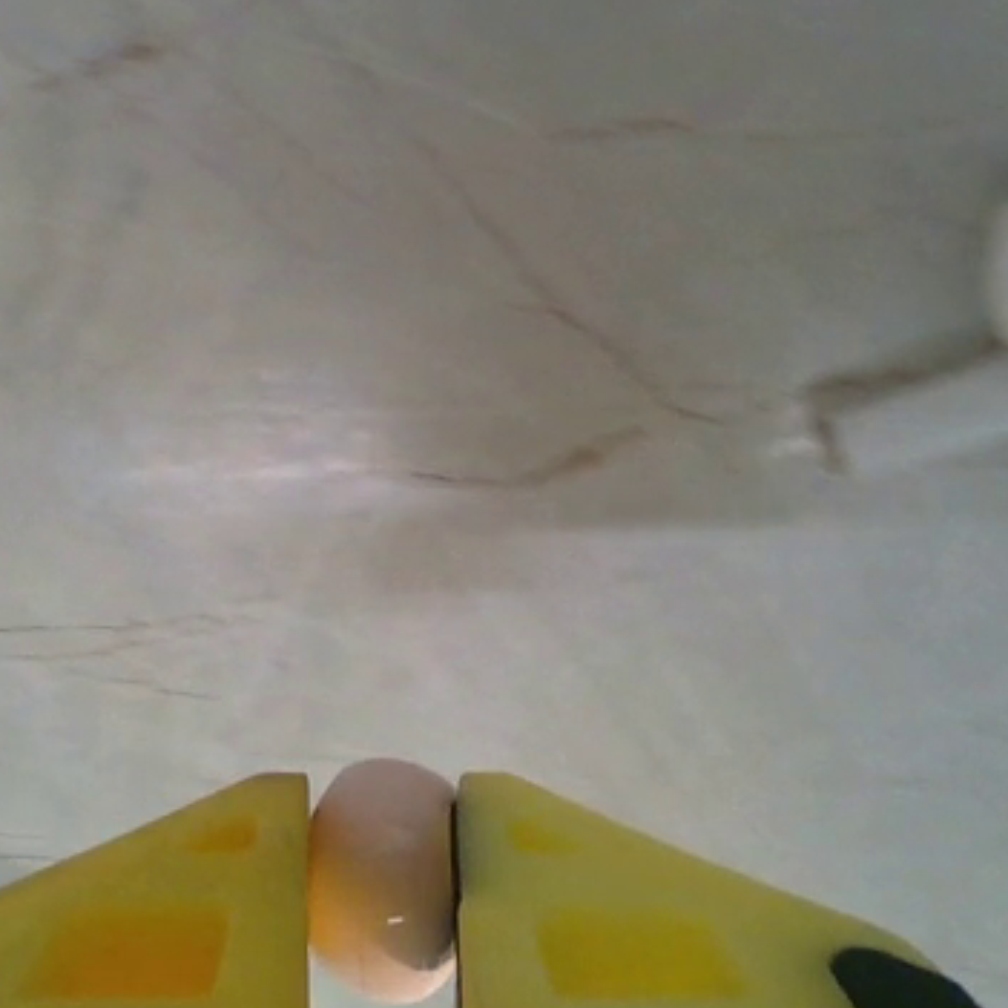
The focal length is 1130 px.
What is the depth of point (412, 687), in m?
0.126
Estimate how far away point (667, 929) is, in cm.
7.0
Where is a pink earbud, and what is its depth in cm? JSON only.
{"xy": [386, 860], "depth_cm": 8.1}
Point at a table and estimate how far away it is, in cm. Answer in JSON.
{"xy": [320, 153], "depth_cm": 9.8}
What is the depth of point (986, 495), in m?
0.100
